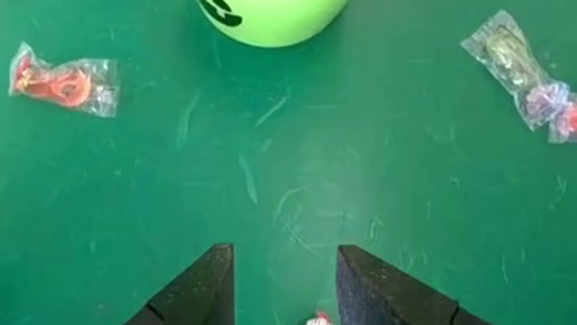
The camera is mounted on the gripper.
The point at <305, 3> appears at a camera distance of 0.260 m.
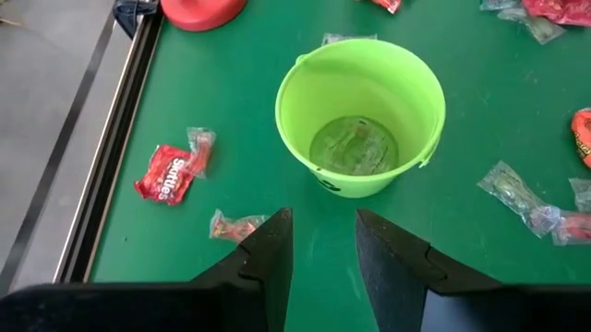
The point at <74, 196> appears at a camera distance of 1.370 m.
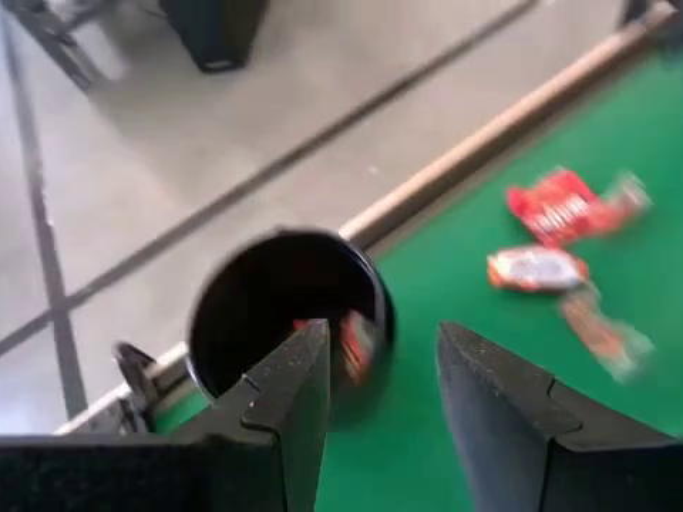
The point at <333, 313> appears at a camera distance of 0.429 m.
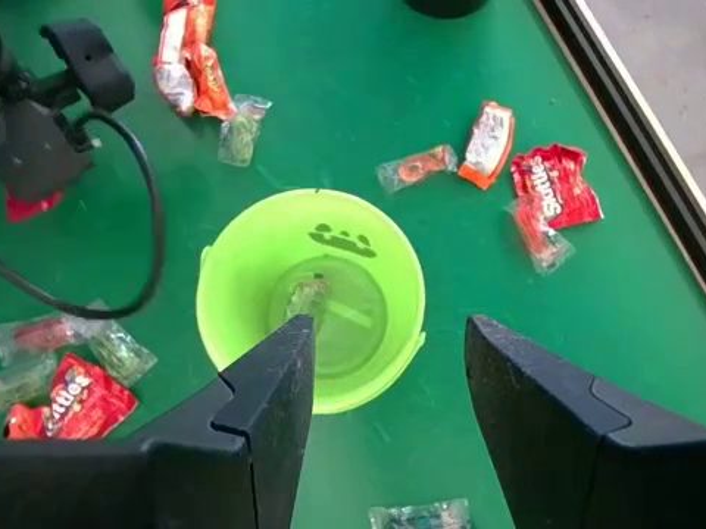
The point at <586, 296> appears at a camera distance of 0.416 m.
